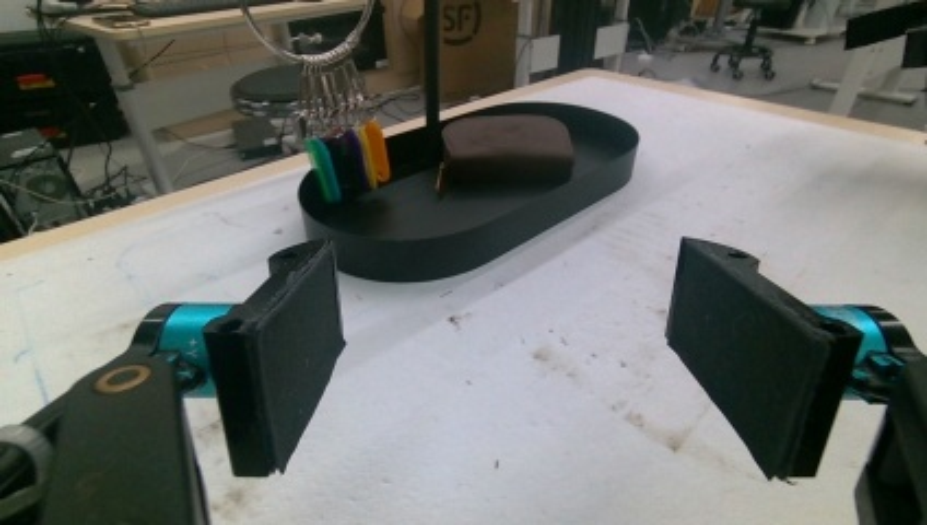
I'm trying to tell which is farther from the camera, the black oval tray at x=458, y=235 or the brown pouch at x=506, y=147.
The brown pouch
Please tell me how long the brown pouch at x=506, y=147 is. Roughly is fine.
10 centimeters
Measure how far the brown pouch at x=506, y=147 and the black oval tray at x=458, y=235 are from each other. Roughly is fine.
14 centimeters
